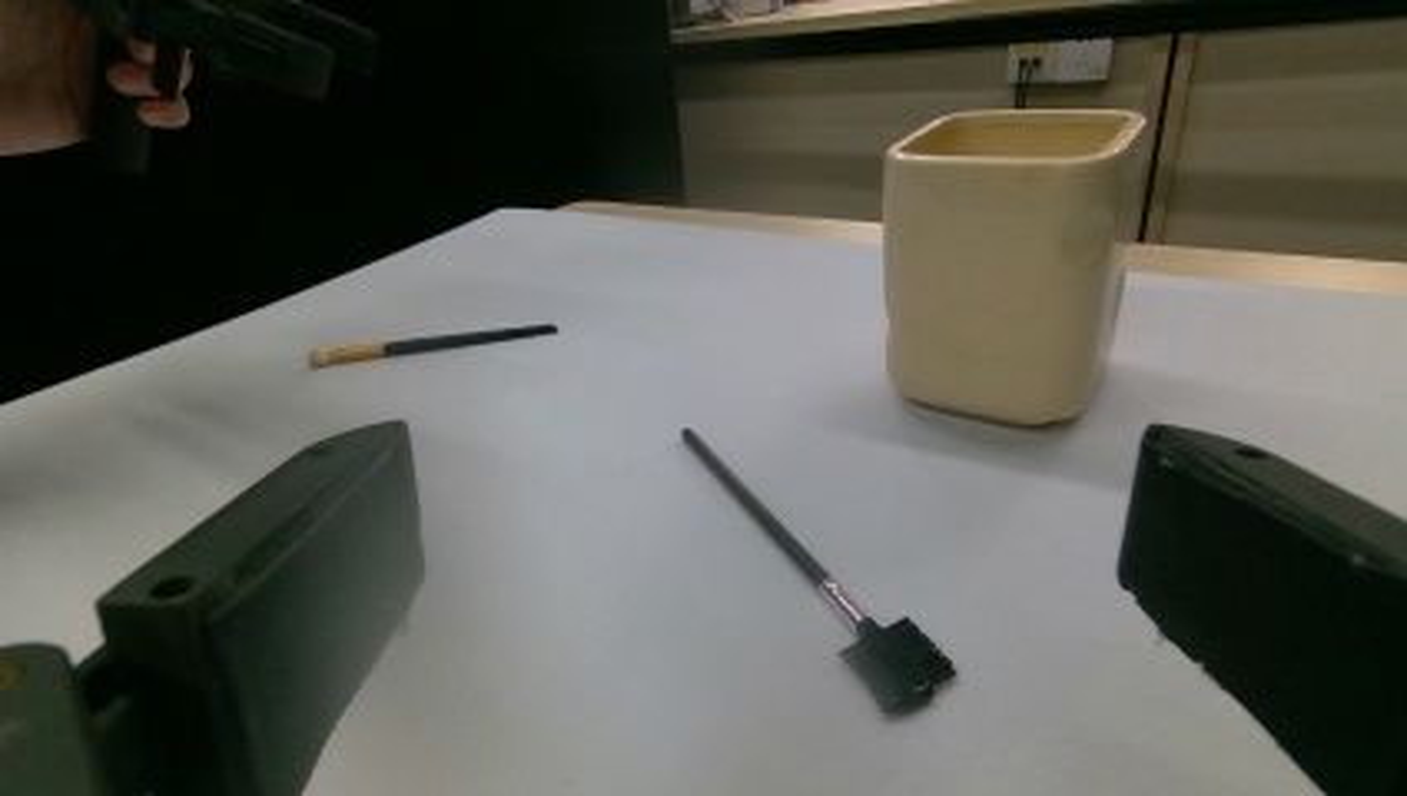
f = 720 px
length (the cup at (x=1010, y=180)) - 0.134 m
the cup at (x=1010, y=180) real width - 0.084 m
closer: the cup at (x=1010, y=180) or the brush at (x=897, y=658) - the brush
